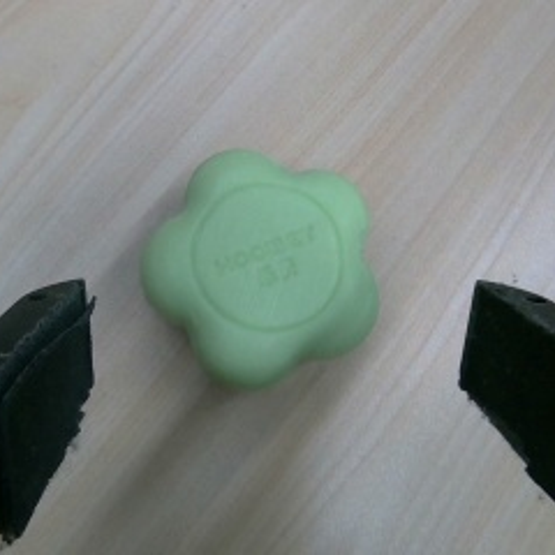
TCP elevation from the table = 1.9in
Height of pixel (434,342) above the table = 0.0in
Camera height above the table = 6.3in
